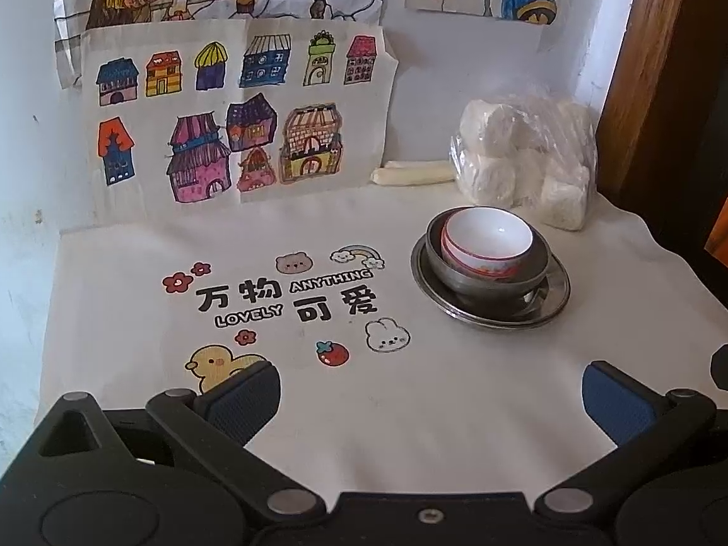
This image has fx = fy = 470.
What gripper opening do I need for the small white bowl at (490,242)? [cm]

8.6

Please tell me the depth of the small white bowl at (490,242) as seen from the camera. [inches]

18.1

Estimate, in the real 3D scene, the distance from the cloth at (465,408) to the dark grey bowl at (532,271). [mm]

148

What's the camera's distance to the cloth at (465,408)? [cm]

37.6

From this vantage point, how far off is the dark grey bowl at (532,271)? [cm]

44.7

